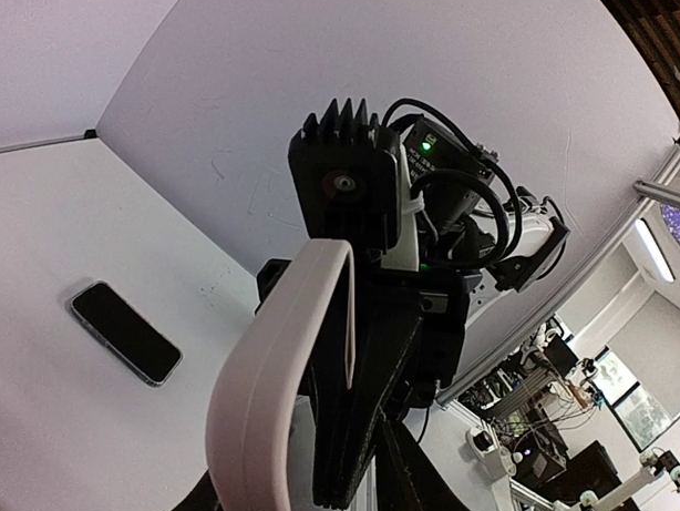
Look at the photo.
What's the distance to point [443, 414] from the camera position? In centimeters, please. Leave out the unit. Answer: 86.4
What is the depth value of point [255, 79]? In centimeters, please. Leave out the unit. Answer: 66.3
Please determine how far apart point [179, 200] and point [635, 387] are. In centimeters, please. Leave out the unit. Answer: 502.5
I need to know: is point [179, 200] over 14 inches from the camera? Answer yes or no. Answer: yes
